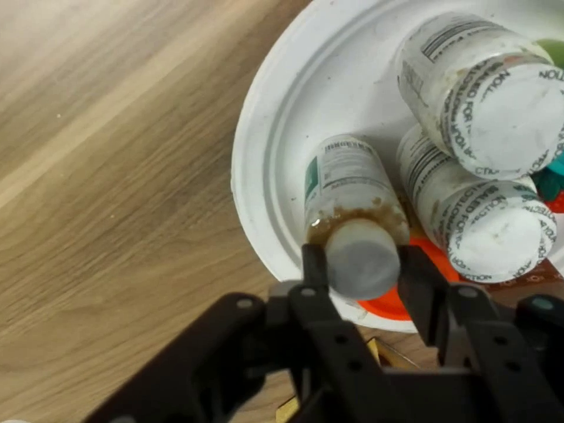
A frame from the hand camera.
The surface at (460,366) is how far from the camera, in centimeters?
10.3 cm.
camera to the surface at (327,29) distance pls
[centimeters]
18.1 cm.
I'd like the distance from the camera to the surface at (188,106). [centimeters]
22.1 cm.
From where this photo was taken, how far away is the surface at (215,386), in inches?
3.9 in.
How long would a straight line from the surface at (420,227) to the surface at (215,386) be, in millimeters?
133 mm.
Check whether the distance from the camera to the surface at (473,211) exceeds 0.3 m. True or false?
False.
